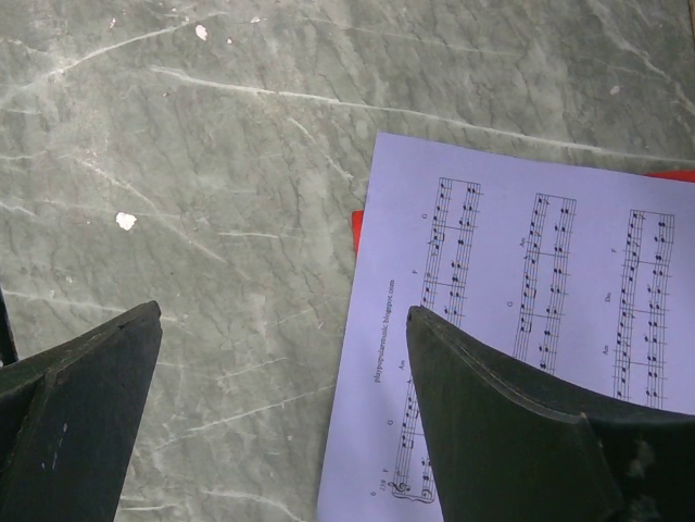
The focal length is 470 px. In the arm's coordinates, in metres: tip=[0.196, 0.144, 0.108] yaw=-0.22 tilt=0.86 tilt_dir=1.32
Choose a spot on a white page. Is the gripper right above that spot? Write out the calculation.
White page: at (681, 369)
Spot straight below the gripper: (281, 291)
Offset right in the image ≈ 0.203 m
Offset up in the image ≈ -0.039 m
Image right, in the arm's axes = (cos(yaw), sin(yaw)) = (cos(-0.22), sin(-0.22)) = (0.976, -0.218)
Image up, in the arm's axes = (-sin(yaw), cos(yaw)) = (0.218, 0.976)
Move = offset right × image right + offset up × image up = 0.203 × (0.976, -0.218) + (-0.039) × (0.218, 0.976) = (0.190, -0.082) m
Target = tip + move = (0.196, 0.144) + (0.190, -0.082) = (0.386, 0.062) m
Distance to move = √(0.190² + (-0.082)²) = 0.207 m
Lined up (within 0.02 m)? 0.207 ≥ 0.02, so no
